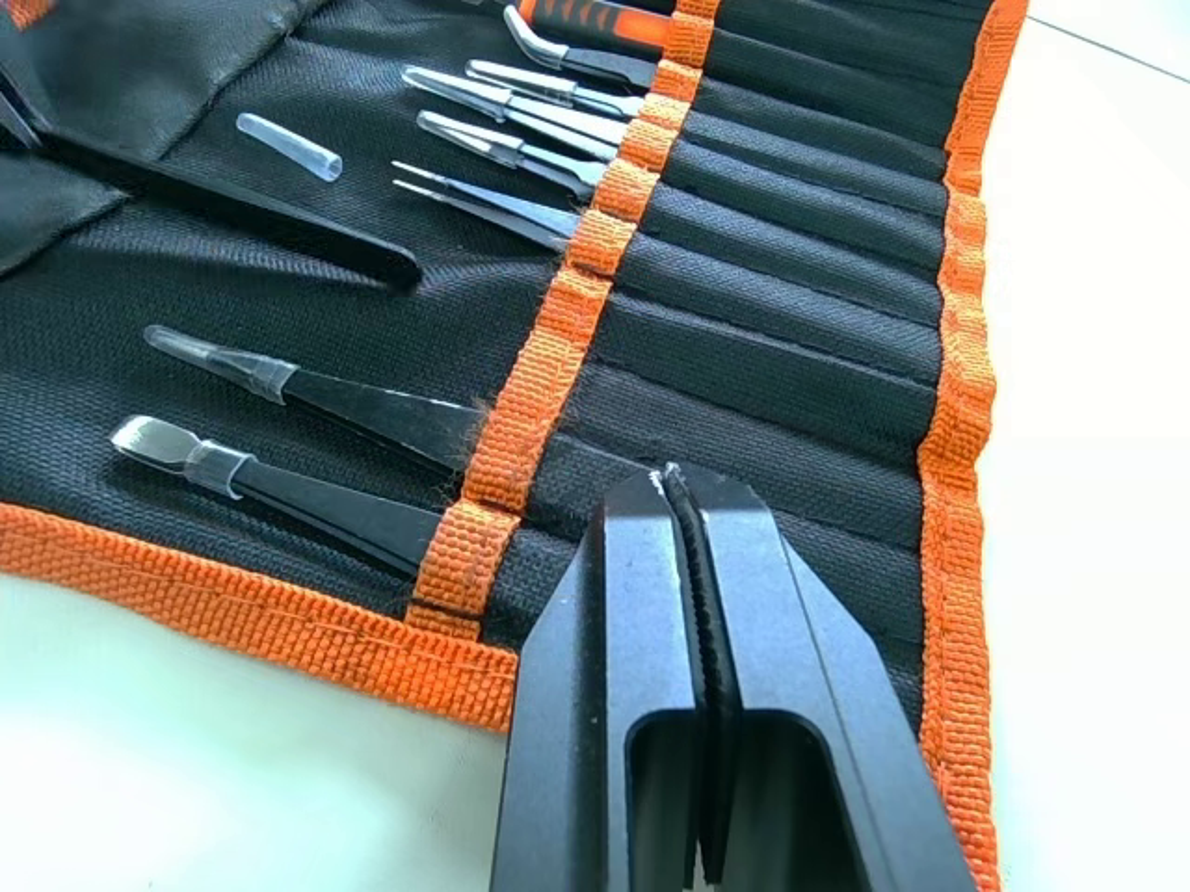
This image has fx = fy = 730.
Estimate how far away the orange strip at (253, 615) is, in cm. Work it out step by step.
True size ≈ 1.0 cm
Endpoints: (242, 653), (266, 576)
Size in pixels = sqrt((266 - 242)^2 + (653 - 576)^2) = 81 px
Distance = focal length * true size / size in pixels = 730 * 1.0 / 81 = 9.0 cm
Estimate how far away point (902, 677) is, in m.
0.103
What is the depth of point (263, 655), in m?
0.095
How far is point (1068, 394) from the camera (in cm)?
13.6
